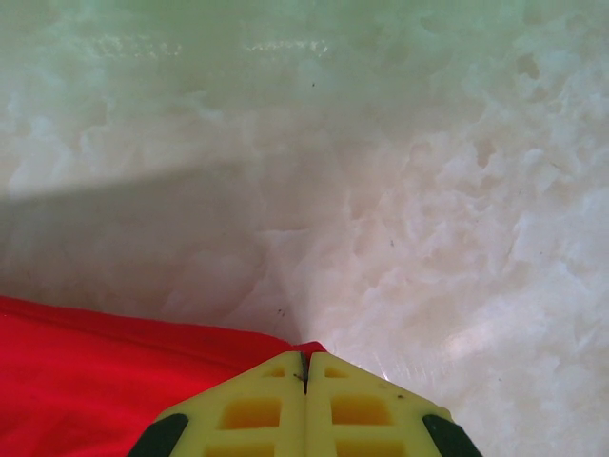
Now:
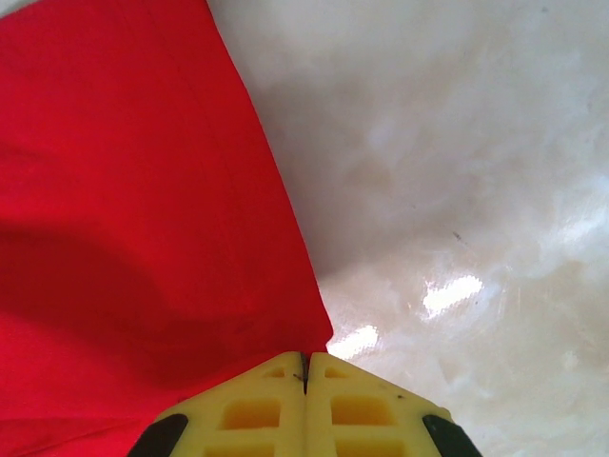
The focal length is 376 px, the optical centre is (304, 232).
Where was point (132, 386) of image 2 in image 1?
out of view
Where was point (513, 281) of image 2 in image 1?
out of view
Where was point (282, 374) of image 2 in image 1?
on the gripper
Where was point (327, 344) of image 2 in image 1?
out of view
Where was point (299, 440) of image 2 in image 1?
on the gripper
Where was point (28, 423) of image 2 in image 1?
out of view
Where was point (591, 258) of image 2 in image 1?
out of view
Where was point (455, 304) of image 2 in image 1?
out of view
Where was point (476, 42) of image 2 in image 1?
[466, 391]
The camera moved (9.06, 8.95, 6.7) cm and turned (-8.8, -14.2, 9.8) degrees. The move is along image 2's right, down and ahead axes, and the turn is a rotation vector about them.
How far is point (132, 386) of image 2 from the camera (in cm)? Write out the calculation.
Same point in image 1: out of view, so can't triangulate
Depth ≈ 13.0 cm
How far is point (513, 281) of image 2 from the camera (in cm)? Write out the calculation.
Same point in image 1: out of view, so can't triangulate
Depth ≈ 12.1 cm
